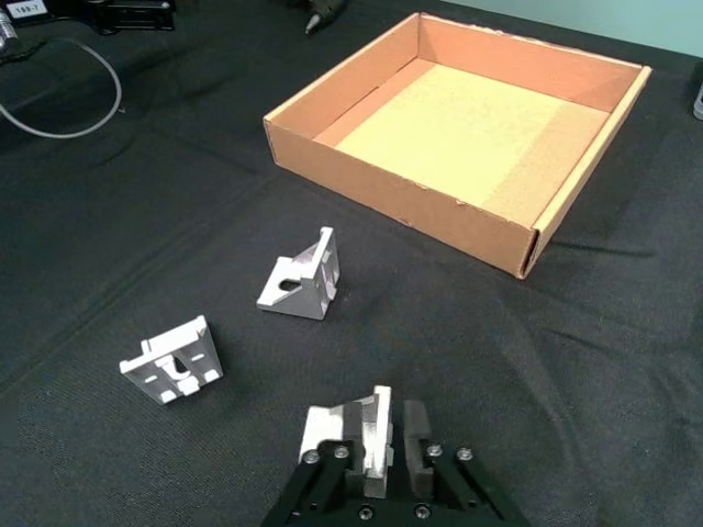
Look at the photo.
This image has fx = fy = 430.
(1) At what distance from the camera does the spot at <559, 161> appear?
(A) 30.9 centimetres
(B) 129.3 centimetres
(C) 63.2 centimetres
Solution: (A) 30.9 centimetres
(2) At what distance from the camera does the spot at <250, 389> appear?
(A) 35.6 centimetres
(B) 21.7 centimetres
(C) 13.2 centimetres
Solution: (B) 21.7 centimetres
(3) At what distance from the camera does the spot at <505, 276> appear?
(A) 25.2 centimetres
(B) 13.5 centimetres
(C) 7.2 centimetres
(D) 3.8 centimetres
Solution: (A) 25.2 centimetres
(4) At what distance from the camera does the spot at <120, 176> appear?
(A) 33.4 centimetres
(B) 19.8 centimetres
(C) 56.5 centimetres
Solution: (A) 33.4 centimetres
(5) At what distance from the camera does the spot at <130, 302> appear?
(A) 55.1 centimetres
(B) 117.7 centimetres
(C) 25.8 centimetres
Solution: (C) 25.8 centimetres
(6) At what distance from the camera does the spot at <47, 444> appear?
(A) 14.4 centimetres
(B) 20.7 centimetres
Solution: (B) 20.7 centimetres
